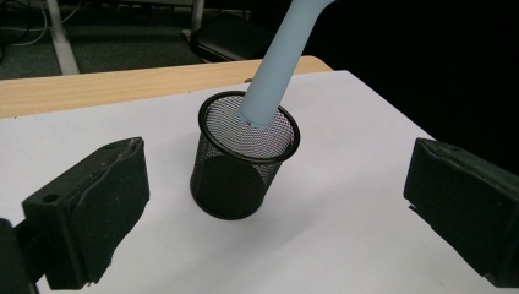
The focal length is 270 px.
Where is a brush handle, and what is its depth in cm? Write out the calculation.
Location: (266, 92)
Opposite edges: (268, 50), (296, 64)
Size in the image = sqrt((296 - 268)^2 + (64 - 50)^2) = 31 px
Real size ≈ 2.2 cm
Distance from the camera = focal length * real size / size in the image = 270 * 2.2 / 31 = 19.2 cm
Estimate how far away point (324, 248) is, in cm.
27.9
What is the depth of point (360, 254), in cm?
28.6
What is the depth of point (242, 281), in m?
0.232
